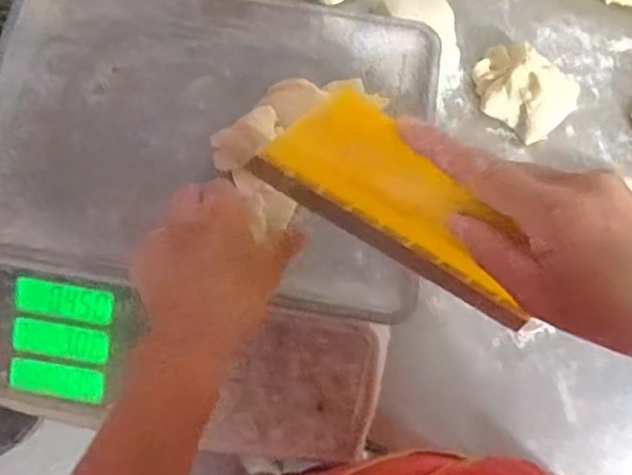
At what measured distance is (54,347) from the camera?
47.2 cm

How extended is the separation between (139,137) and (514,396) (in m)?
0.374

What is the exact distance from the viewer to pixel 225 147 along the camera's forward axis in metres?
0.446

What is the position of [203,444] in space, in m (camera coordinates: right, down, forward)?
(-0.085, 0.155, 0.481)

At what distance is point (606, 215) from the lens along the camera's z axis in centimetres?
28.0

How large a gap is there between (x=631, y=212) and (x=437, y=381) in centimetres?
32.5

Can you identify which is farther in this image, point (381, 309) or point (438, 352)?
point (438, 352)

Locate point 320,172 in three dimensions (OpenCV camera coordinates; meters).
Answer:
(0.002, -0.039, 0.374)

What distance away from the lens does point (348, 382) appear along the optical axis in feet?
1.558

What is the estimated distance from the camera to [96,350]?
1.551 ft

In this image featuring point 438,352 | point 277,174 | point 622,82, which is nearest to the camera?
point 277,174

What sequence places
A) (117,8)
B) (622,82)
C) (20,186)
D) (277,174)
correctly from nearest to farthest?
(277,174)
(20,186)
(117,8)
(622,82)

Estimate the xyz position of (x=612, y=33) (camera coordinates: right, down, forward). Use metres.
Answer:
(0.299, -0.208, 0.658)

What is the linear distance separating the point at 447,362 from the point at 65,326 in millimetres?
322

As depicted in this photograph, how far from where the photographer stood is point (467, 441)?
0.569 metres

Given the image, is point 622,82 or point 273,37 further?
point 622,82

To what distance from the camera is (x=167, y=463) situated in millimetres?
325

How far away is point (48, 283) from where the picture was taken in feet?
1.511

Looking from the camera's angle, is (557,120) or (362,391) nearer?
(362,391)

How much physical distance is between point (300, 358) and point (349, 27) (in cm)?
25.9

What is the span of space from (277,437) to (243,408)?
33mm

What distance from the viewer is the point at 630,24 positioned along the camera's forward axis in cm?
66.9

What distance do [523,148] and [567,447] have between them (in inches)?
10.35
